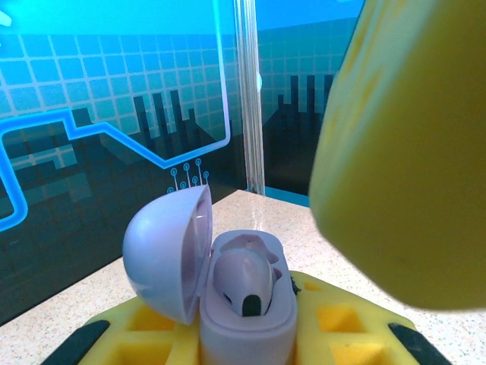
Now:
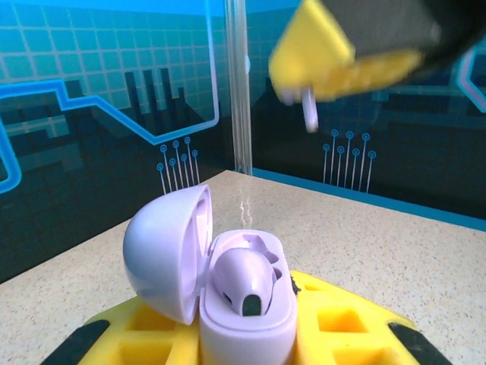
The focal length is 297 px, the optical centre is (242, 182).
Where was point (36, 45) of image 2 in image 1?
[42, 75]
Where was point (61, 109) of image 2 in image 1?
[69, 138]
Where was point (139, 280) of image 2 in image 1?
on the gripper
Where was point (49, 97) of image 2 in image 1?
[56, 127]
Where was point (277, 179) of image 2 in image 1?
[291, 199]
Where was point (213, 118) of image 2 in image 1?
[224, 137]
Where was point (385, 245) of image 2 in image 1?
hidden
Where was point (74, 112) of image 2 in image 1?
[81, 141]
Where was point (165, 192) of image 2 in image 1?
hidden
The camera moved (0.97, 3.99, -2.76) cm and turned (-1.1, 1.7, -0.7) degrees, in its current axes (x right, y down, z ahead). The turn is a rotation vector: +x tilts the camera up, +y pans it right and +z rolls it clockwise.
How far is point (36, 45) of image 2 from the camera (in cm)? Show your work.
Match in image 1: (42, 75)
Lens distortion: small
With the camera's turn undone = (42, 75) rotated by (1.1, -1.7, 0.7) degrees = (29, 64)
Parallax in y = 64 − 45 = 19 px
Pixels from centre = 64 − 182 = -118 px
Depth = (focal length × move down − pixels from centre × move ahead) / parallax = (297 × 3.99 − (-118) × (-2.76)) / 19 = (1185.03 − 325.68) / 19 = 859.35 / 19 = 45.2 cm
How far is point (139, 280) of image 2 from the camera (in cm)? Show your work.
Match in image 1: it moves with the camera, so can't triangulate
Depth ≈ 5.4 cm
